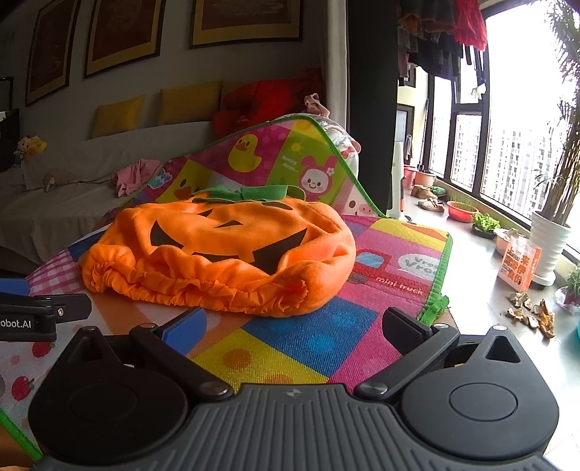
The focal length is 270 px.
measured depth of the point at (114, 120):
1.34 m
3D dist the point at (146, 36) to the point at (474, 220):
2.93 m
camera-to-point at (469, 80) distance:
2.06 m
